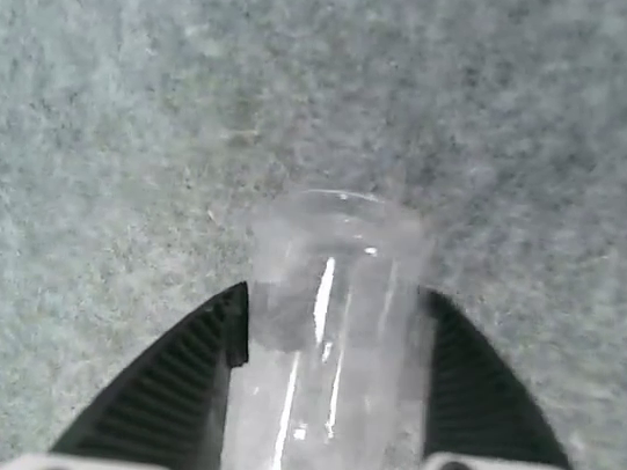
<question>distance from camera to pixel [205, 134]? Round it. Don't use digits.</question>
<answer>Sixteen centimetres</answer>
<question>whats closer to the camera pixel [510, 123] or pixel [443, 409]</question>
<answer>Pixel [443, 409]</answer>
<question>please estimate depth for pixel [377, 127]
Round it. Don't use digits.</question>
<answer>Fourteen centimetres</answer>
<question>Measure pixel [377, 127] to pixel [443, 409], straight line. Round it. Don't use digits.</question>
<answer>Seven centimetres</answer>
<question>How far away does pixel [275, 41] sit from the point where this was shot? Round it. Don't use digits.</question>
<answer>Fourteen centimetres</answer>
